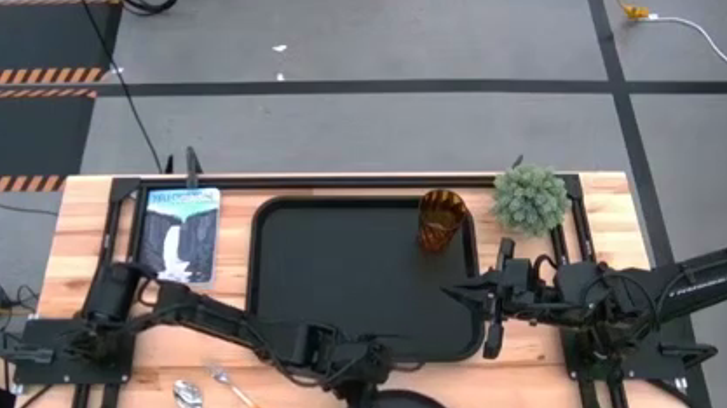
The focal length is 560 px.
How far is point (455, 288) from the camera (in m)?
0.82
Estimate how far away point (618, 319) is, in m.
0.75
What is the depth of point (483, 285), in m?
0.82
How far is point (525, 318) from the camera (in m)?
0.80
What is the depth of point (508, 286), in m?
0.74
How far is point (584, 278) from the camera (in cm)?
70.8
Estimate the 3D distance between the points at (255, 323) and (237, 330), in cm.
2.8
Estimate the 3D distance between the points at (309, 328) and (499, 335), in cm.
26.2
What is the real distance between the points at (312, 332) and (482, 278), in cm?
26.0
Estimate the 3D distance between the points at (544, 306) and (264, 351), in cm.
39.5
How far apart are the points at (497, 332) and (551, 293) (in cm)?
9.8
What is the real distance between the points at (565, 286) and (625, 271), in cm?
13.5
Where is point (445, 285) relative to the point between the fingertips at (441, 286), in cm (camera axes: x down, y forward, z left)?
-0.3, -0.4, -0.4
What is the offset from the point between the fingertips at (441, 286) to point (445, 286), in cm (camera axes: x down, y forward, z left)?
0.0, -0.8, -0.4
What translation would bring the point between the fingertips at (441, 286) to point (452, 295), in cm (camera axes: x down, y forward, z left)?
1.3, -0.6, -1.5
